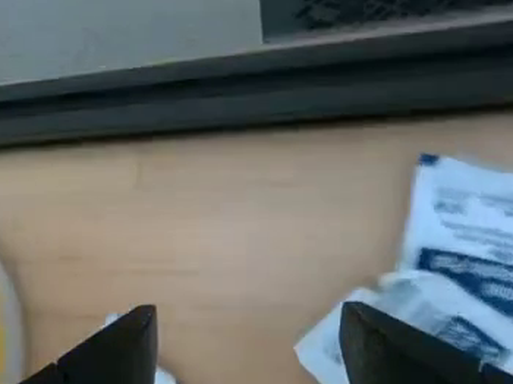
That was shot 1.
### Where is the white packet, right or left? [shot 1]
right

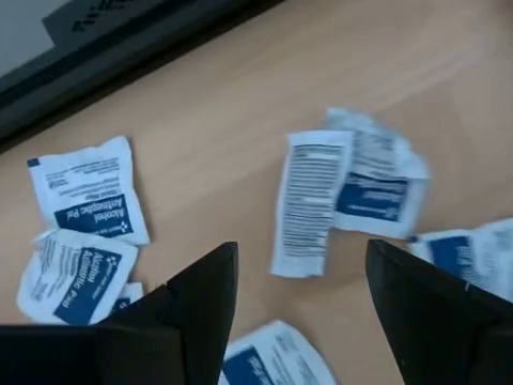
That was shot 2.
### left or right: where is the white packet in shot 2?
left

